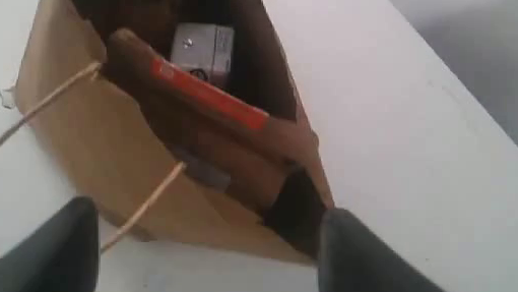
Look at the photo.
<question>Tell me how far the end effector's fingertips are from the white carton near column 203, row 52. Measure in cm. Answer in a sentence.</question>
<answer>Measured at the fingertips, my distance to the white carton near column 203, row 52 is 23.9 cm.</answer>
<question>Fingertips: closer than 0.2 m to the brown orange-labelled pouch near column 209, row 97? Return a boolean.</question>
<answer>true</answer>
